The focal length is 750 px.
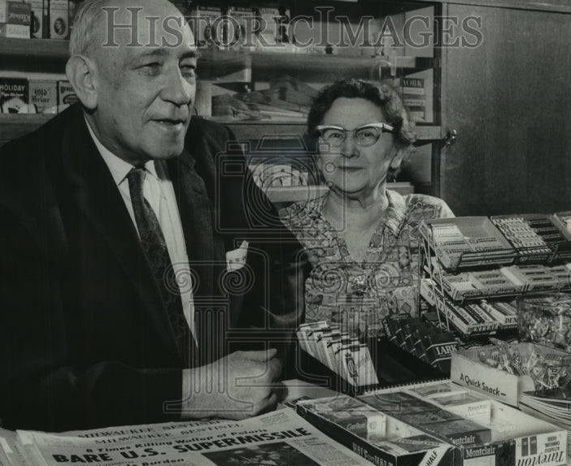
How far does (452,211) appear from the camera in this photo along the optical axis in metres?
2.64

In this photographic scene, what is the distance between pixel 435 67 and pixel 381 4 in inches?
11.0

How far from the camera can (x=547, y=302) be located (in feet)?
8.53

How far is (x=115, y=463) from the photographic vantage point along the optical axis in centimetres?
212

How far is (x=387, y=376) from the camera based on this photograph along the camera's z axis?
251 cm

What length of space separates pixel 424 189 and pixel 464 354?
572 mm

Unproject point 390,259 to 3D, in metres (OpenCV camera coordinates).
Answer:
(0.36, 0.09, 2.55)

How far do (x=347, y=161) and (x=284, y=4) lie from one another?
0.55 metres

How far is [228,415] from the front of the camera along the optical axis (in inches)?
94.8

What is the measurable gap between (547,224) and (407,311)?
1.99ft

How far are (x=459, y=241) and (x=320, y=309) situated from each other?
0.53 m

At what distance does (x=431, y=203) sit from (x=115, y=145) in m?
1.09

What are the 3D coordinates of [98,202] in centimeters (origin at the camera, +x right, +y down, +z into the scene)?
(-59, -10, 236)

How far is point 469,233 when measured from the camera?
2.61m

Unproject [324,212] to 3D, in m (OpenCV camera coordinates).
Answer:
(0.13, -0.07, 2.51)

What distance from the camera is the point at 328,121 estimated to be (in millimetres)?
2459

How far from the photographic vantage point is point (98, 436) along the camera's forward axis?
228 cm

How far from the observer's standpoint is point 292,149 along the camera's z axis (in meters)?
2.45
